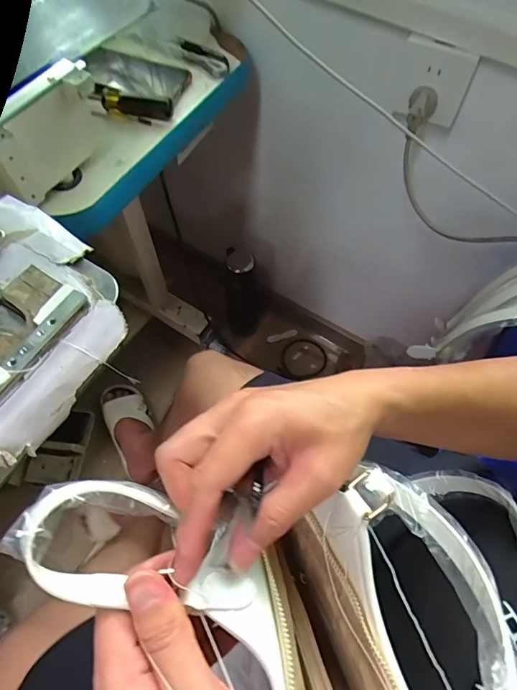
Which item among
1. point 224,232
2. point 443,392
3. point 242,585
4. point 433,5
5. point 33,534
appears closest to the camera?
point 33,534

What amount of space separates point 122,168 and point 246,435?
1.429 feet

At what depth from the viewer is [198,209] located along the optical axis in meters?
1.016

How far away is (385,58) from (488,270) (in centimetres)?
34.6

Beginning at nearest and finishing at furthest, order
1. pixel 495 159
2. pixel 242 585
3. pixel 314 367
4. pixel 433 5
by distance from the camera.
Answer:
pixel 242 585 → pixel 433 5 → pixel 495 159 → pixel 314 367

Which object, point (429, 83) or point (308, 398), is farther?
point (429, 83)

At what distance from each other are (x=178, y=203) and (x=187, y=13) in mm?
429

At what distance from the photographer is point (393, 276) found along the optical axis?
2.822ft

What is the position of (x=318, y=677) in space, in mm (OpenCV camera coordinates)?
(36, 199, 261)

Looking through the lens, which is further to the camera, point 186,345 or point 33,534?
point 186,345

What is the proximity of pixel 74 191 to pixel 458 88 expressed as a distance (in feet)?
1.569

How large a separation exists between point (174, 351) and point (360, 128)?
2.470ft

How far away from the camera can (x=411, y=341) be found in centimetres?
100.4

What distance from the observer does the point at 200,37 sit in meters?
0.647

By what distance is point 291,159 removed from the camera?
2.520ft

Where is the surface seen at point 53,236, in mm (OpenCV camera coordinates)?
(-164, -87, 349)

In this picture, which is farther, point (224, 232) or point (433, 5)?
point (224, 232)

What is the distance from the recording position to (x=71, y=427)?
105.6cm

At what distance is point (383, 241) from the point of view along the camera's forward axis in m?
0.789

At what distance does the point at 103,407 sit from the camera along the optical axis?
106.0cm

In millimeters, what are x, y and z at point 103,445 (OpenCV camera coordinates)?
(-384, 248, 1080)

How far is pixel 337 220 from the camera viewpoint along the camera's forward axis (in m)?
0.826

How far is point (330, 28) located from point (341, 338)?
0.732 m
